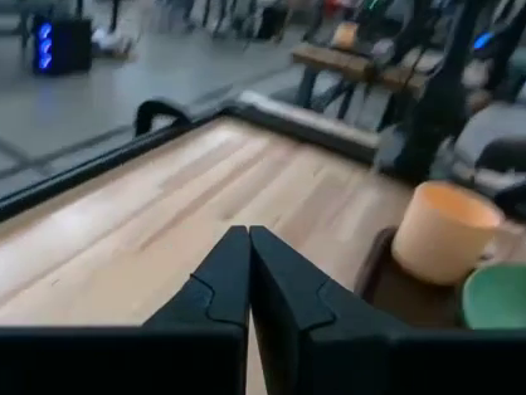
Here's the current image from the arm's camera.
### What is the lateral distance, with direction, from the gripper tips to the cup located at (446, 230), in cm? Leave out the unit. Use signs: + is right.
22.6

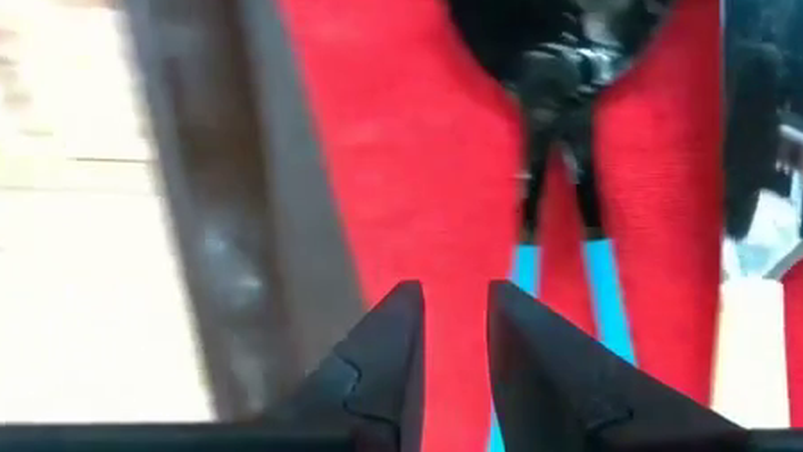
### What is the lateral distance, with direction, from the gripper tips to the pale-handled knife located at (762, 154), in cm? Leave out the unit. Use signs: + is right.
5.2

